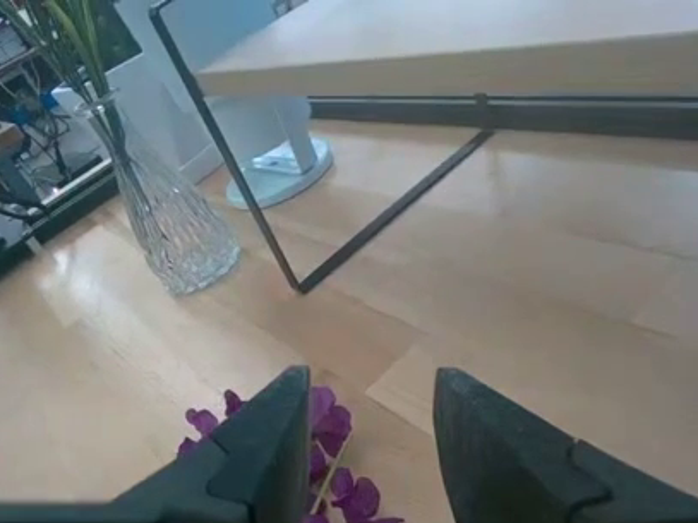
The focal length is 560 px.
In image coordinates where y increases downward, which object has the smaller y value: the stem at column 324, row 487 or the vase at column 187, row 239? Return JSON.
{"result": "the vase"}

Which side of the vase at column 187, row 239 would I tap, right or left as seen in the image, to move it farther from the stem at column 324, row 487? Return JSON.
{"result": "right"}

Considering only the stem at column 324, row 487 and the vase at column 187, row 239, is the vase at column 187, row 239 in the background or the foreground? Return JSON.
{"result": "the background"}

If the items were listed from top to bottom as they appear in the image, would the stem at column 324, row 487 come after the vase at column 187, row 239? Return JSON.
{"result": "yes"}

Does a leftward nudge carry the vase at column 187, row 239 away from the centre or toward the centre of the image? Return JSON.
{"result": "away from the centre"}

